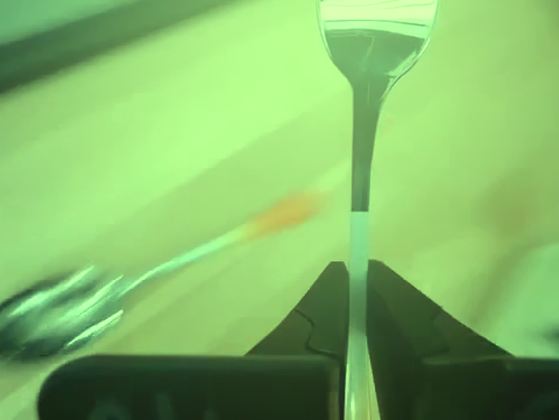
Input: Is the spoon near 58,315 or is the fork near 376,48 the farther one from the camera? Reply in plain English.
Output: It's the spoon.
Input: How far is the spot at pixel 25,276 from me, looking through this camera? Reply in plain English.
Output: About 0.211 m.
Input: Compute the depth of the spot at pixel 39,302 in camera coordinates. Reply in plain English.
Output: Close to 0.189 m.
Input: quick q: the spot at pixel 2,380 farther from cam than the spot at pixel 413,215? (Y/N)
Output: N
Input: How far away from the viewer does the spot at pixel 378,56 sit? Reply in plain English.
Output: 0.087 m from the camera.
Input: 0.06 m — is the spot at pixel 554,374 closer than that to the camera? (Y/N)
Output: Y
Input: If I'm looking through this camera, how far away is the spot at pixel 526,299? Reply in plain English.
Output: Roughly 0.302 m.
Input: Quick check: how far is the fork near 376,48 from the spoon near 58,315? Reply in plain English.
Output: It's about 0.188 m.
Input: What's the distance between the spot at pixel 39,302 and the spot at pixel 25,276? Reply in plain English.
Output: 0.031 m or so.
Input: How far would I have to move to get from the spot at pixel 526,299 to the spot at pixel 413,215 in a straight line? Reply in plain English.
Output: 0.123 m
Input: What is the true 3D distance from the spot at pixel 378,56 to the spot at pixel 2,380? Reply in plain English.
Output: Estimated: 0.230 m.
